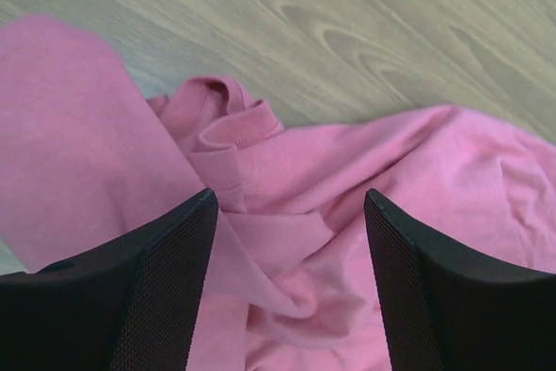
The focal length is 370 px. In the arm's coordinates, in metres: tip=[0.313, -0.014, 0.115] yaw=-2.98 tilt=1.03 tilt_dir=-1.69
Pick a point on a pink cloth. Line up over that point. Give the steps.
Pink cloth: at (96, 161)
Spot straight below the gripper: (239, 194)
Offset right in the image: about -0.075 m
Offset up in the image: about 0.018 m
Image right, in the arm's axes = (cos(yaw), sin(yaw)) = (cos(-2.98), sin(-2.98)) = (-0.987, -0.161)
Image up, in the arm's axes = (-sin(yaw), cos(yaw)) = (0.161, -0.987)
Move = offset right * image right + offset up * image up = -0.075 * (-0.987, -0.161) + 0.018 * (0.161, -0.987) = (0.077, -0.006) m
New position = tip + move = (0.313, -0.014) + (0.077, -0.006) = (0.390, -0.020) m
Length of the move = sqrt(0.077^2 + (-0.006)^2) = 0.077 m
Lined up before the move (within 0.02 m)? 0.077 >= 0.02, so no
